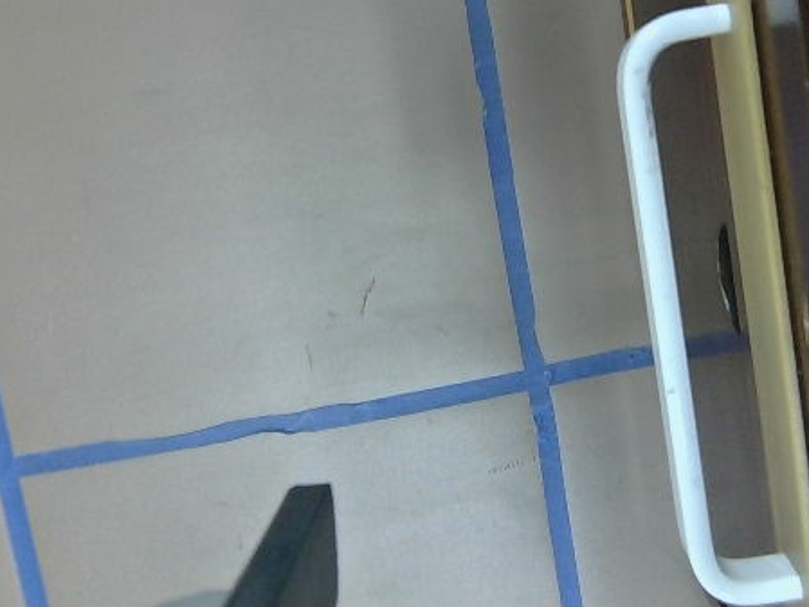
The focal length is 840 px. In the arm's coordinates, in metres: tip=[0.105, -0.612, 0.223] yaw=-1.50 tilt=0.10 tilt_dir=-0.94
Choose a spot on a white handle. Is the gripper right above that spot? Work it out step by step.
White handle: pixel (764, 579)
Spot straight below the gripper: (511, 295)
Error right in the image ≈ 0.059 m
Error up in the image ≈ -0.053 m
Image right, in the arm's axes = (cos(yaw), sin(yaw)) = (cos(-1.50), sin(-1.50)) = (0.071, -0.997)
Image up, in the arm's axes = (-sin(yaw), cos(yaw)) = (0.997, 0.071)
Move = error right × image right + error up × image up = 0.059 × (0.071, -0.997) + (-0.053) × (0.997, 0.071) = (-0.049, -0.063) m
Target = tip + move = (0.105, -0.612) + (-0.049, -0.063) = (0.056, -0.675) m
Distance to move = √((-0.049)² + (-0.063)²) = 0.080 m
Lined up (within 0.02 m)? 0.080 ≥ 0.02, so no
